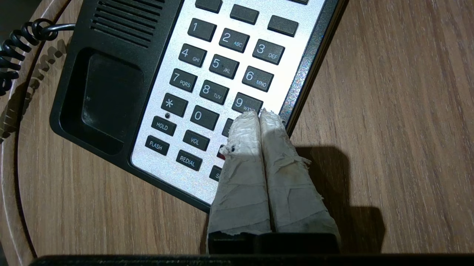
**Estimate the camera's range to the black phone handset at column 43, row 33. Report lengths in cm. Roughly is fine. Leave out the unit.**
18

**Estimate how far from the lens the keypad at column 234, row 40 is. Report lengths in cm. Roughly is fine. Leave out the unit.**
12

